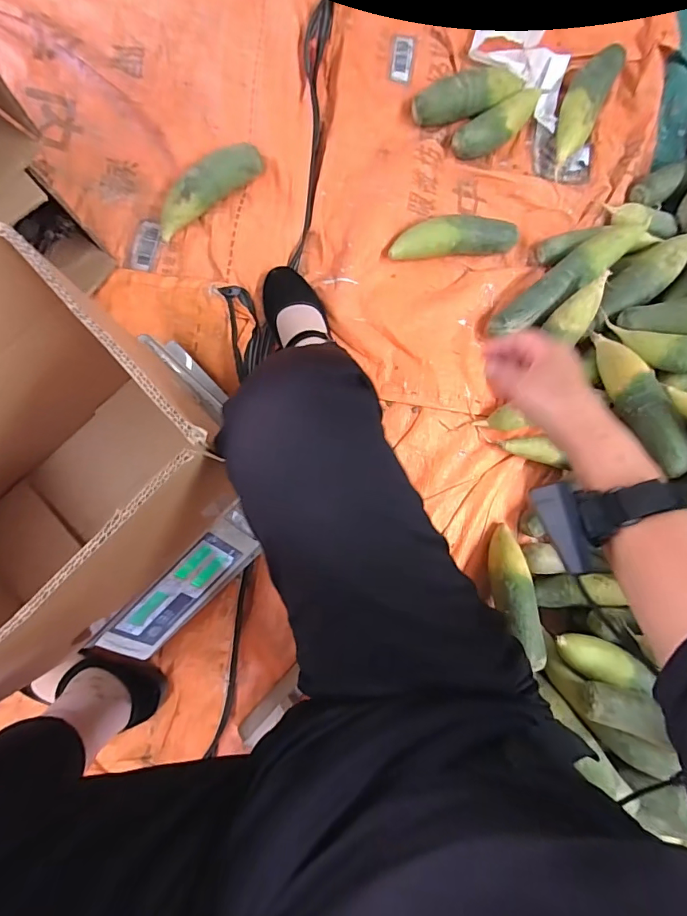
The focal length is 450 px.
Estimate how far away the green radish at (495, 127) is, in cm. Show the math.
Edge pixels: (450, 149), (540, 95)
Real size ≈ 17.3 cm
Size in pixels = √((540 − 450)² + (149 − 95)²) = 105 px
Depth = focal length × real size / size in pixels = 450 × 17.3 / 105 = 74.1 cm
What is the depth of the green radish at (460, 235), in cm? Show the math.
Edge pixels: (391, 241), (518, 233)
Real size ≈ 20.6 cm
Size in pixels = √((518 − 391)² + (241 − 233)²) = 127 px
Depth = focal length × real size / size in pixels = 450 × 20.6 / 127 = 73.0 cm
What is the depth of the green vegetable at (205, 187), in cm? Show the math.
Edge pixels: (159, 222), (260, 151)
Real size ≈ 18.2 cm
Size in pixels = √((260 − 159)² + (222 − 151)²) = 123 px
Depth = focal length × real size / size in pixels = 450 × 18.2 / 123 = 66.6 cm
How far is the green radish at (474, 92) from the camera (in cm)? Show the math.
Edge pixels: (412, 119), (522, 80)
Real size ≈ 19.1 cm
Size in pixels = √((522 − 412)² + (119 − 80)²) = 117 px
Depth = focal length × real size / size in pixels = 450 × 19.1 / 117 = 73.5 cm
